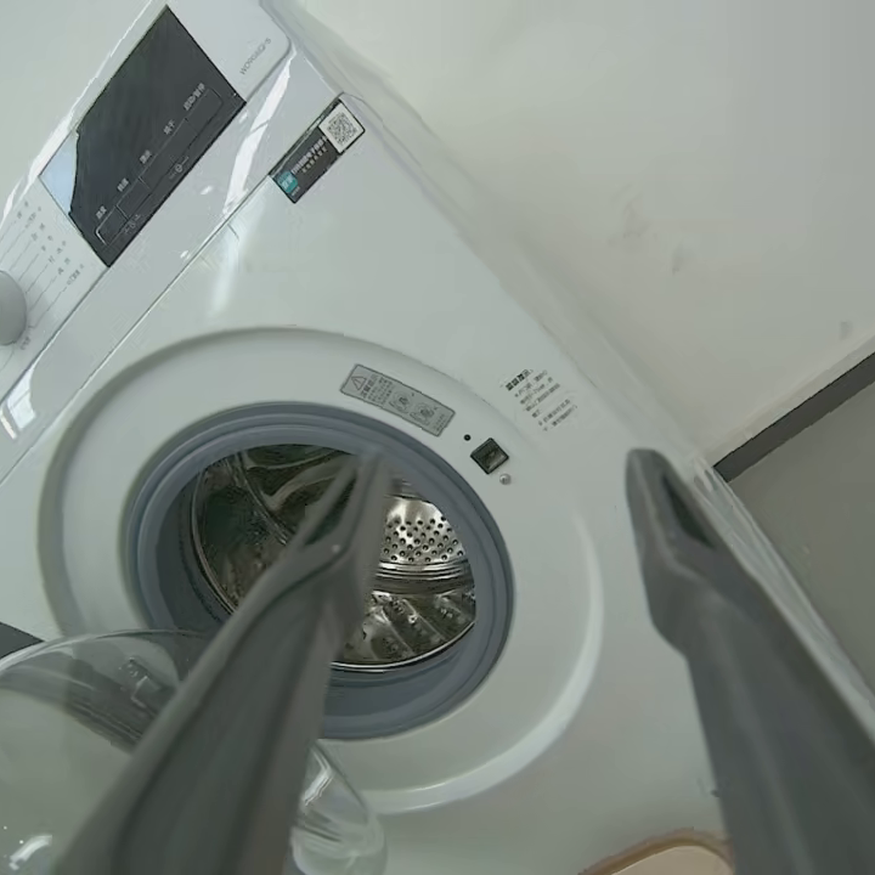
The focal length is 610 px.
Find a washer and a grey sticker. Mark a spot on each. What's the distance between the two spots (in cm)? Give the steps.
Washer: pixel (248, 308), depth ≈ 41.6 cm
Grey sticker: pixel (372, 387), depth ≈ 45.1 cm
Gap in the image plane ≈ 9.4 cm
Depth gap = 45.1 - 41.6 = 3.5 cm
Total distance = √(gap in the image plane² + depth gap²) = √(9.4² + 3.5²) = 10.0 cm
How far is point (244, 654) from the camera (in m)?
0.073
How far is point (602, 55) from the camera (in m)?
0.850
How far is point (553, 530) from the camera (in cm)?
48.5
